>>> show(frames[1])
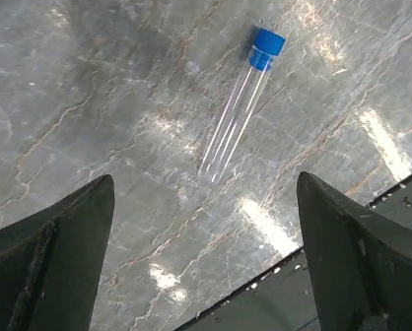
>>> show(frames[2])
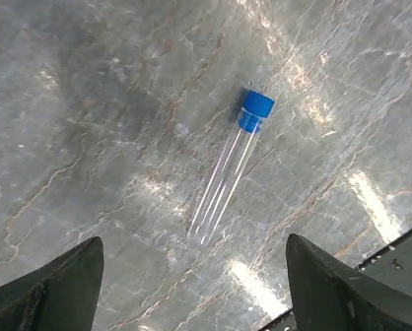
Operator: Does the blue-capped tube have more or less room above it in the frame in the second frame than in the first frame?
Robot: more
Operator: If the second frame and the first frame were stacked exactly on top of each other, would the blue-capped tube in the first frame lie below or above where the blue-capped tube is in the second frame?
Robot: above
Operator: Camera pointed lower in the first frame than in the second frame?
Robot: yes
